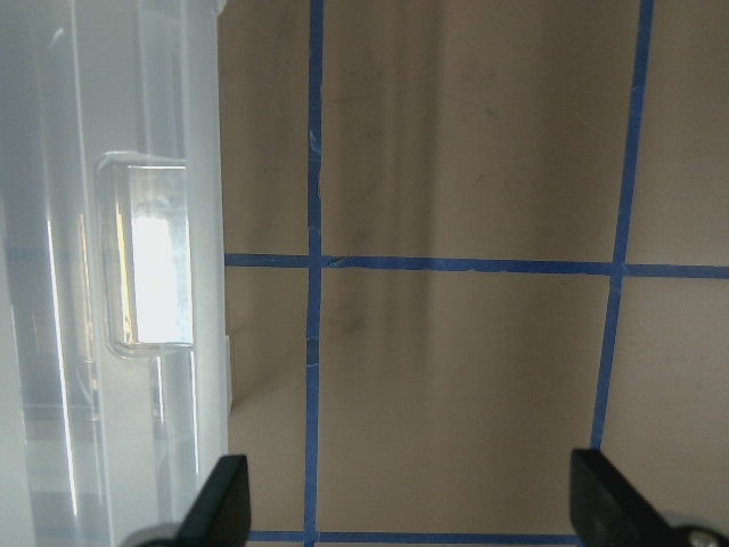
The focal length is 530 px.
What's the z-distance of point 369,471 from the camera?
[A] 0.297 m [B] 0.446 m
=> [B]
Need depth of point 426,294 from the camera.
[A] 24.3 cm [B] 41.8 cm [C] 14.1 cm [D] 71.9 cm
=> [B]
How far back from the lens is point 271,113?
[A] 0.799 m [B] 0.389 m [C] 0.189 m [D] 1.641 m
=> [B]
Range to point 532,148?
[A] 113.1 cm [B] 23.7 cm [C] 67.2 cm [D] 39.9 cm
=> [D]
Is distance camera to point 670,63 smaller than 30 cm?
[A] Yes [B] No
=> [B]
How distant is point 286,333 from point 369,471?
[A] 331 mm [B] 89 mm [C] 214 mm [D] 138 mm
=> [D]
